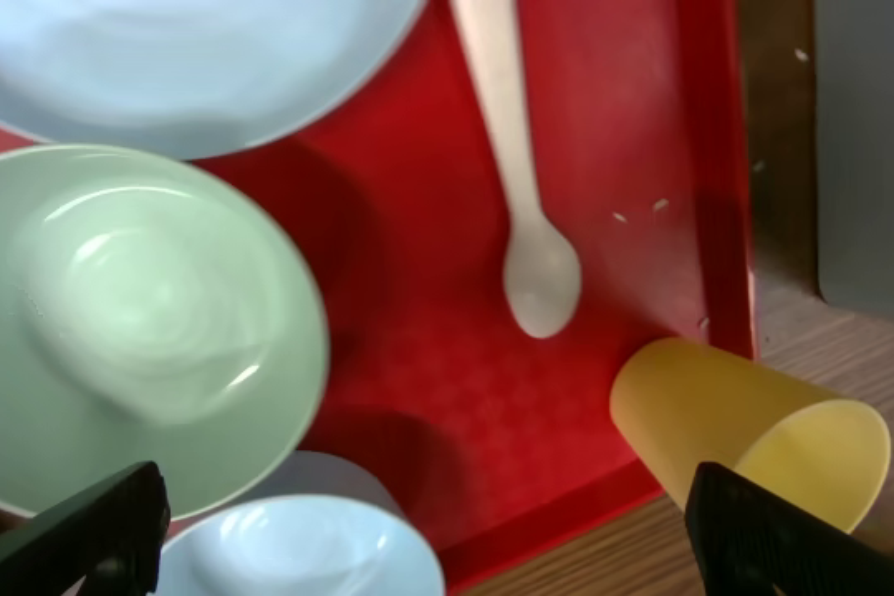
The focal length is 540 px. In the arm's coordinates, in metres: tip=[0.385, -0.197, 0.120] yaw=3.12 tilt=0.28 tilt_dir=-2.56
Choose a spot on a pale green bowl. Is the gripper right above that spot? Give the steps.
Pale green bowl: at (12, 431)
Spot straight below the gripper: (356, 292)
Gap right in the picture ≈ -0.113 m
Gap up in the picture ≈ -0.031 m
Picture right, in the arm's axes = (cos(yaw), sin(yaw)) = (cos(3.12), sin(3.12)) = (-1.000, 0.022)
Picture up, in the arm's axes = (-sin(yaw), cos(yaw)) = (-0.022, -1.000)
Move = gap right × picture right + gap up × picture up = -0.113 × (-1.000, 0.022) + (-0.031) × (-0.022, -1.000) = (0.114, 0.029) m
Target = tip + move = (0.385, -0.197) + (0.114, 0.029) = (0.499, -0.168) m
Distance to move = √(0.114² + 0.029²) = 0.118 m
Lined up (within 0.02 m)? 0.118 ≥ 0.02, so no
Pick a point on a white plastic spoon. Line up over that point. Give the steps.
White plastic spoon: at (542, 267)
Spot straight below the gripper: (356, 292)
Gap right in the picture ≈ 0.077 m
Gap up in the picture ≈ 0.008 m
Picture right, in the arm's axes = (cos(yaw), sin(yaw)) = (cos(3.12), sin(3.12)) = (-1.000, 0.022)
Picture up, in the arm's axes = (-sin(yaw), cos(yaw)) = (-0.022, -1.000)
Move = gap right × picture right + gap up × picture up = 0.077 × (-1.000, 0.022) + 0.008 × (-0.022, -1.000) = (-0.077, -0.006) m
Target = tip + move = (0.385, -0.197) + (-0.077, -0.006) = (0.308, -0.203) m
Distance to move = √((-0.077)² + (-0.006)²) = 0.077 m
Lined up already (within 0.02 m)? 0.077 ≥ 0.02, so no
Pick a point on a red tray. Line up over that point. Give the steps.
Red tray: at (466, 404)
Spot straight below the gripper: (356, 292)
Gap right in the picture ≈ 0.048 m
Gap up in the picture ≈ -0.056 m
Picture right, in the arm's axes = (cos(yaw), sin(yaw)) = (cos(3.12), sin(3.12)) = (-1.000, 0.022)
Picture up, in the arm's axes = (-sin(yaw), cos(yaw)) = (-0.022, -1.000)
Move = gap right × picture right + gap up × picture up = 0.048 × (-1.000, 0.022) + (-0.056) × (-0.022, -1.000) = (-0.047, 0.057) m
Target = tip + move = (0.385, -0.197) + (-0.047, 0.057) = (0.338, -0.140) m
Distance to move = √((-0.047)² + 0.057²) = 0.074 m
Lined up already (within 0.02 m)? 0.074 ≥ 0.02, so no
